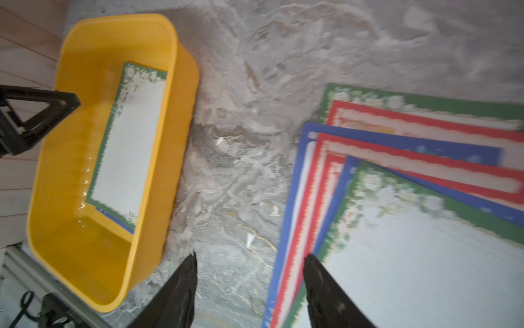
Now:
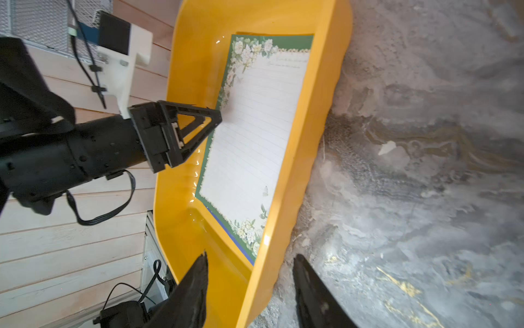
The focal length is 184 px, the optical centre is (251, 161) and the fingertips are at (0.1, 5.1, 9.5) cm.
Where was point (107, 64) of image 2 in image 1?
out of view
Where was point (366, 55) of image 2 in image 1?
[209, 91]
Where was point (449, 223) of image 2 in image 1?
[243, 173]
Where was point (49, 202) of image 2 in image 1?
out of view
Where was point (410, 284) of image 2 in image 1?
[232, 210]
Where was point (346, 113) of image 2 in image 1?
[201, 122]
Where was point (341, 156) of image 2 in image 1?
[200, 148]
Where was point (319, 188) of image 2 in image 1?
[189, 170]
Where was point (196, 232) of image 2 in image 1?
[87, 236]
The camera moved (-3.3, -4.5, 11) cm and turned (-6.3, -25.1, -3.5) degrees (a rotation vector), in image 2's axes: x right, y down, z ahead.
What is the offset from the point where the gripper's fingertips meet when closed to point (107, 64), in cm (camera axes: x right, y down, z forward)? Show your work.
Same point in image 1: out of view, so can't triangulate
Depth ≈ 21.6 cm
Right of the camera ≈ -17.0 cm
Down from the camera ≈ -10.6 cm
From the fingertips = (right, down, depth) - fingertips = (-17.0, -10.6, 21.6) - (0.1, 5.1, 9.5) = (-17.1, -15.7, 12.1) cm
Between the fingers? no
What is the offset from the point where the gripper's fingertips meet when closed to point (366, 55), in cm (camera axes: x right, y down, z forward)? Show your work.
Same point in image 1: (209, 91)
Lens distortion: small
With the camera's turn undone = (209, 91) rotated by (6.3, 25.1, 3.5) degrees = (296, 66)
Shift in x = 296 - 366 = -70 px
Pixels from centre = 296 - 251 = 45 px
Depth = (focal length × move right - pixels from centre × move ahead) / shift = (184 × (-3.3) - 45 × 11) / (-70) = (-607.2 - 495) / (-70) = -1102.2 / (-70) = 15.7 cm
Right of the camera ≈ 9.9 cm
Down from the camera ≈ -8.5 cm
From the fingertips = (right, down, depth) - fingertips = (9.9, -8.5, 15.7) - (0.1, 5.1, 9.5) = (9.8, -13.6, 6.2) cm
Between the fingers? no
